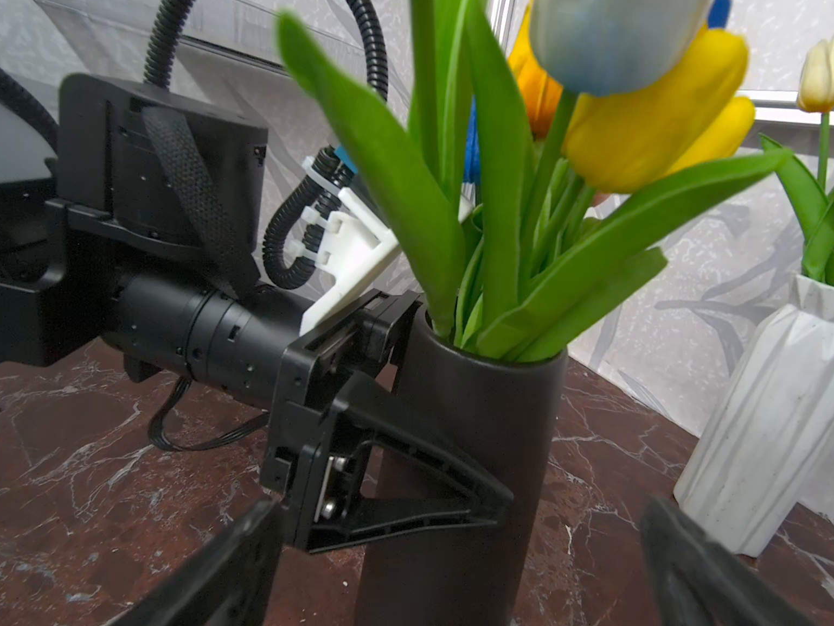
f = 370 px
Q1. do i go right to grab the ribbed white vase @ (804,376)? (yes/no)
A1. yes

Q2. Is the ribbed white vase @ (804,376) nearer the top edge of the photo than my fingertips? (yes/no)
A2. Yes.

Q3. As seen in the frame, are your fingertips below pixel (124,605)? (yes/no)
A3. No.

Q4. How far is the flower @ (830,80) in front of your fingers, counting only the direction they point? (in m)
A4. The flower @ (830,80): 0.235 m.

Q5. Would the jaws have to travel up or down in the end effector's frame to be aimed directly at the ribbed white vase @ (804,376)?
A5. The gripper should go down.

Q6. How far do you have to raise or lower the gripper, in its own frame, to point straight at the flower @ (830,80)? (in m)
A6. Shift 0.105 m up.

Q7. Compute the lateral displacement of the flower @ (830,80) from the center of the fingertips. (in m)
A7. Should be 0.269 m right.

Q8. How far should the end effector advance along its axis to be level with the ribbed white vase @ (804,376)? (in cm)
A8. That'd be 16.8 cm.

